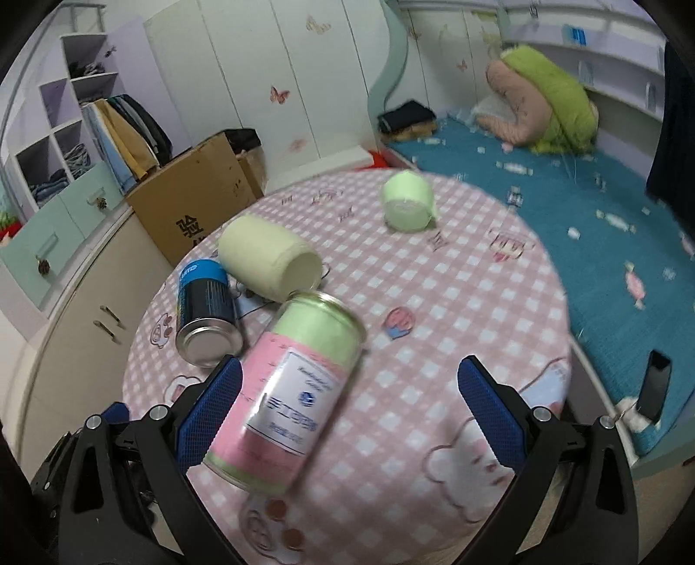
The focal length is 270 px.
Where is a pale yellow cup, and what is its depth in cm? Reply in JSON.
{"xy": [269, 260], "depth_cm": 23.0}
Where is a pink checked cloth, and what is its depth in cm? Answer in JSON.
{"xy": [434, 304], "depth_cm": 22.6}
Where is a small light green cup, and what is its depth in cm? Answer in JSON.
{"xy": [408, 201], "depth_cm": 27.3}
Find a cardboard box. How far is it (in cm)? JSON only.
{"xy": [195, 195], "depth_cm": 89.3}
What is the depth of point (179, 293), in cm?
24.1
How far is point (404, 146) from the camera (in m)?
1.259
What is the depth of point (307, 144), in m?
1.511
